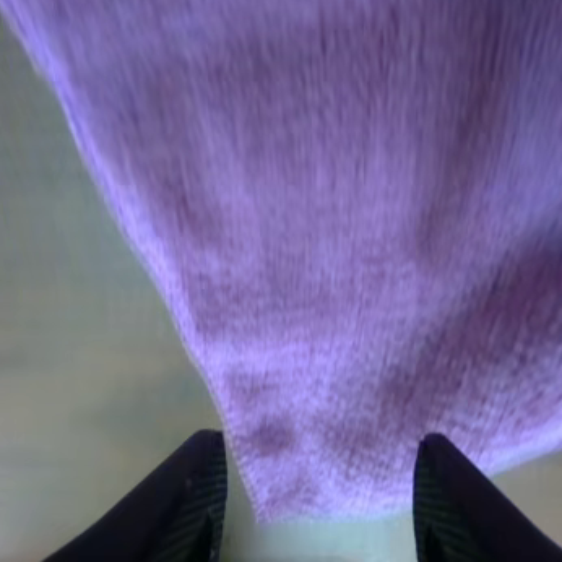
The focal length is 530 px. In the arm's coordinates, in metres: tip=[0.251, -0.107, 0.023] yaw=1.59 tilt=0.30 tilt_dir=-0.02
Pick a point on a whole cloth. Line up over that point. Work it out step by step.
Whole cloth: pixel (465, 185)
Going straight down, the gripper lands at: (313, 322)
Gap right in the picture ≈ 0.027 m
Gap up in the picture ≈ 0.037 m
Picture right, in the arm's axes = (cos(yaw), sin(yaw)) = (cos(1.59), sin(1.59)) = (-0.019, 1.000)
Picture up, in the arm's axes = (-sin(yaw), cos(yaw)) = (-1.000, -0.019)
Move = gap right * picture right + gap up * picture up = 0.027 * (-0.019, 1.000) + 0.037 * (-1.000, -0.019) = (-0.038, 0.026) m
Target = tip + move = (0.251, -0.107) + (-0.038, 0.026) = (0.213, -0.081) m
Distance to move = sqrt((-0.038)^2 + 0.026^2) = 0.046 m
Lined up to begin with (within 0.02 m)? 0.046 >= 0.02, so no
